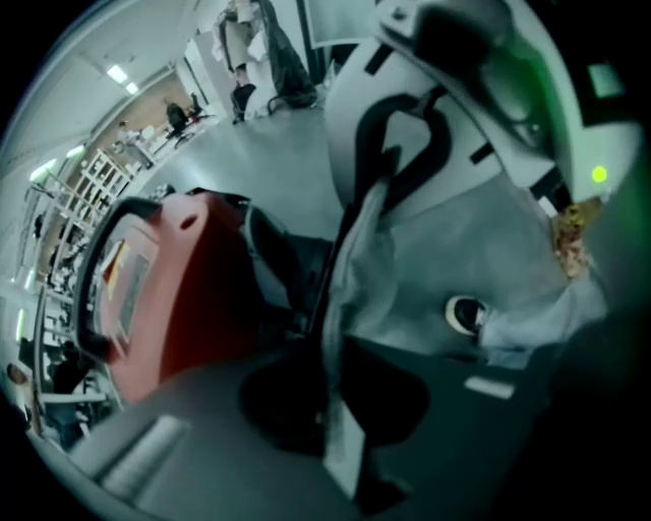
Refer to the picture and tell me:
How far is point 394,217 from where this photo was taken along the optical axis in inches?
3.17

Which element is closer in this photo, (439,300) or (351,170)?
(351,170)

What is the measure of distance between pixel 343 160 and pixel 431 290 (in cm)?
51.6

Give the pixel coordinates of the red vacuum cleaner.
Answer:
(168,289)

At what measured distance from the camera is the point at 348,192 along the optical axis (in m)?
0.080

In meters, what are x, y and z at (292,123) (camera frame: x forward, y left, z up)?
(1.003, 0.282, 1.136)

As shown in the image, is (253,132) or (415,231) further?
(253,132)

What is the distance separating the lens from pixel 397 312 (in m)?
0.425

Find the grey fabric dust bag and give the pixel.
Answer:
(359, 268)

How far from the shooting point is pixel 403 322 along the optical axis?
0.413 metres

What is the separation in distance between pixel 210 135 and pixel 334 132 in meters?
2.361

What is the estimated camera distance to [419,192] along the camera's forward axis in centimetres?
6.3

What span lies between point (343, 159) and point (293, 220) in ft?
1.876

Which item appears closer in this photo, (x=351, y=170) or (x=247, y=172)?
(x=351, y=170)

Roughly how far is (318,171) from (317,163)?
2.97 inches

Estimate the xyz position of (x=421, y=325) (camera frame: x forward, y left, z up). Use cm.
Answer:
(40.2, -28.8, -19.6)

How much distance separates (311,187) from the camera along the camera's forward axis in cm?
66.8

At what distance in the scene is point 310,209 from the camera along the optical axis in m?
0.619

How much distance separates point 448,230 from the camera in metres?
0.499
